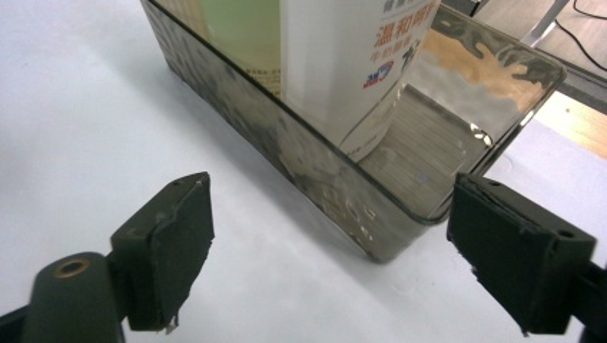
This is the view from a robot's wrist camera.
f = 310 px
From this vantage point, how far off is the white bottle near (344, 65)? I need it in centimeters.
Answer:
14.0 cm
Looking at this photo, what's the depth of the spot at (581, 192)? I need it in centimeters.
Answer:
23.4 cm
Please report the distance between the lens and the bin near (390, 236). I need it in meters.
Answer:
0.161 m
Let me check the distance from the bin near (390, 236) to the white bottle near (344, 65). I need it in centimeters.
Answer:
8.8 cm
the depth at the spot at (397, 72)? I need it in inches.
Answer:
6.5 in
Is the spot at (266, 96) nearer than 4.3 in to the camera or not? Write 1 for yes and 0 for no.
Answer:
0
